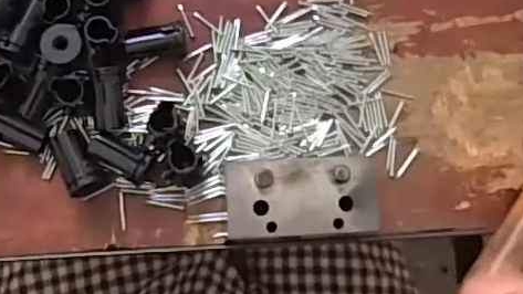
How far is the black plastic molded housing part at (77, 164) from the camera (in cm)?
34.9
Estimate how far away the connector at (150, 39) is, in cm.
36.6
